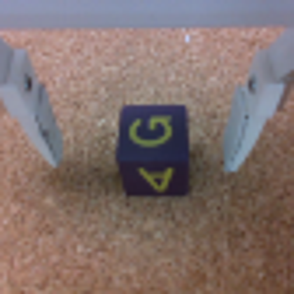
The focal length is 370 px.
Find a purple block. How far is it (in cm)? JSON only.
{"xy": [152, 152], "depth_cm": 17.2}
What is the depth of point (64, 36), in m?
0.289
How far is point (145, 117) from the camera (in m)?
0.182
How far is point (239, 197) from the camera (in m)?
0.210
